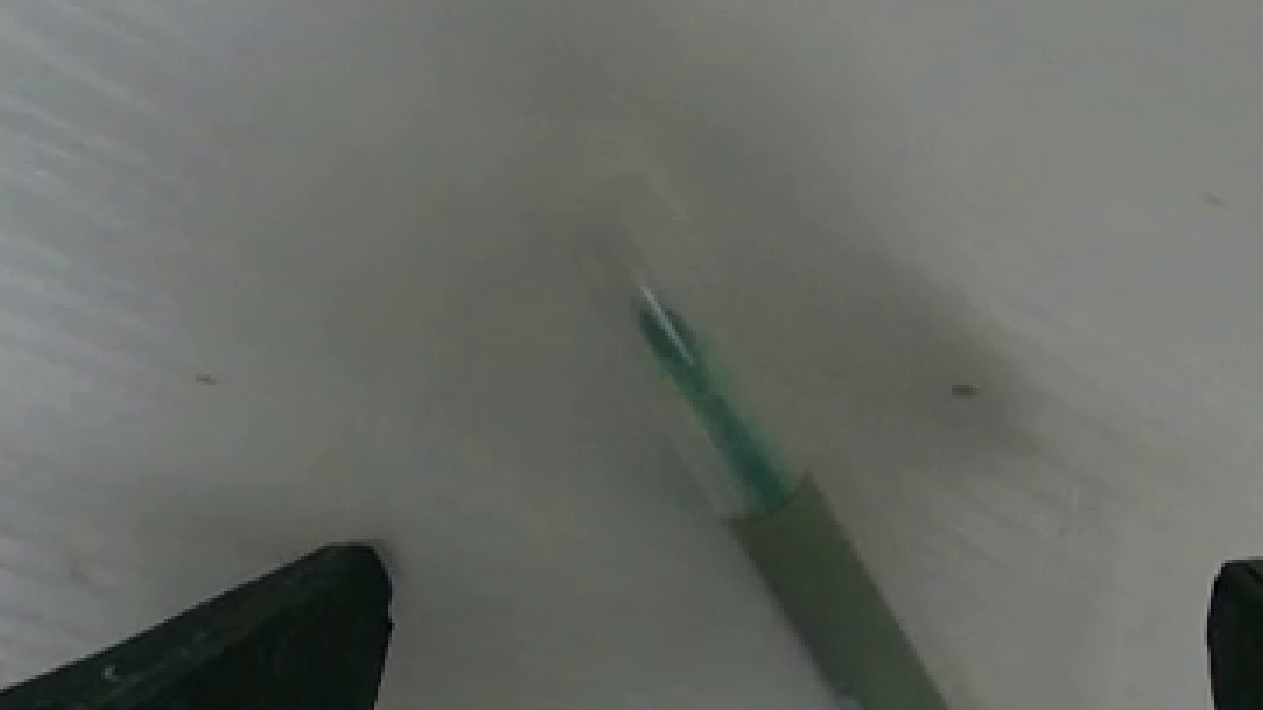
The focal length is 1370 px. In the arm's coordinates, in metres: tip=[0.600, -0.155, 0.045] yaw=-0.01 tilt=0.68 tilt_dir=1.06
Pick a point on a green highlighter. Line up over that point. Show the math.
Green highlighter: at (764, 494)
Spot straight below the gripper: (754, 534)
Error right in the image ≈ 0.002 m
Error up in the image ≈ 0.005 m
Image right, in the arm's axes = (cos(yaw), sin(yaw)) = (cos(-0.01), sin(-0.01)) = (1.000, -0.010)
Image up, in the arm's axes = (-sin(yaw), cos(yaw)) = (0.010, 1.000)
Move = error right × image right + error up × image up = 0.002 × (1.000, -0.010) + 0.005 × (0.010, 1.000) = (0.002, 0.005) m
Target = tip + move = (0.600, -0.155) + (0.002, 0.005) = (0.602, -0.150) m
Length of the move = √(0.002² + 0.005²) = 0.005 m
Lined up already (within 0.02 m)? 0.005 < 0.02, so yes
